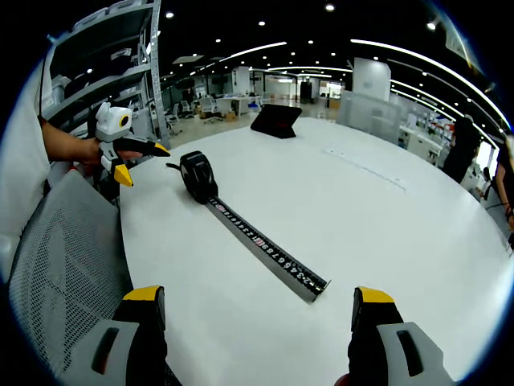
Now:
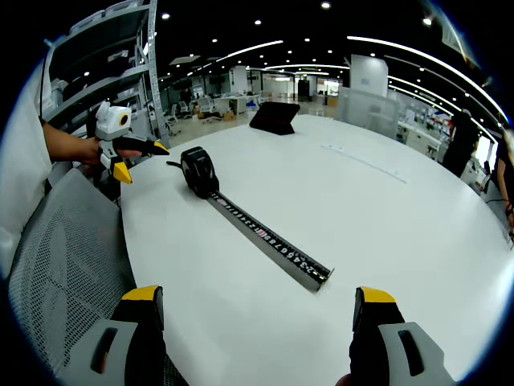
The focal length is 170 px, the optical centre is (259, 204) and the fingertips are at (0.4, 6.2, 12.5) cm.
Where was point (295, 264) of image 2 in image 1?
[292, 275]
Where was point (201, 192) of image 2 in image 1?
[199, 197]
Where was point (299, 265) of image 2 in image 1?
[296, 276]
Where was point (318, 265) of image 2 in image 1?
[315, 276]
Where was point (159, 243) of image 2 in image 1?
[157, 247]
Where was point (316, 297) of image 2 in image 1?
[311, 307]
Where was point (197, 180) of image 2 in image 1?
[196, 185]
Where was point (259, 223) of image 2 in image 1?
[256, 232]
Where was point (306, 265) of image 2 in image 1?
[303, 276]
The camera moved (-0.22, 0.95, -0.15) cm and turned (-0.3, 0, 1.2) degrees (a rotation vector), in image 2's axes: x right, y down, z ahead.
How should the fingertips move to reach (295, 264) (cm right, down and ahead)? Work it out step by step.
Same point in image 1: (292, 275)
Lens distortion: small
With the camera's turn undone = (292, 275) rotated by (0.3, 0, -1.2) degrees = (293, 273)
Parallax in y = 273 - 264 = 9 px, too small to triangulate
Estimated depth ≈ 17.7 cm
Right of the camera ≈ 4.0 cm
Down from the camera ≈ 6.7 cm
From the fingertips = (right, down, depth) - fingertips = (4.0, 6.7, 17.7) - (0.4, 6.2, 12.5) = (3.6, 0.5, 5.2) cm
Between the fingers? no
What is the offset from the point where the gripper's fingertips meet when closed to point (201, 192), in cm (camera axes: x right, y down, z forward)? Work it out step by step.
Same point in image 1: (199, 197)
Lens distortion: small
With the camera's turn undone = (199, 197) rotated by (0.3, 0, -1.2) degrees = (199, 197)
Parallax in y = 197 - 192 = 5 px, too small to triangulate
Estimated depth ≈ 29.5 cm
Right of the camera ≈ -10.6 cm
Down from the camera ≈ -2.1 cm
From the fingertips = (right, down, depth) - fingertips = (-10.6, -2.1, 29.5) - (0.4, 6.2, 12.5) = (-11.0, -8.3, 17.0) cm
Between the fingers? no
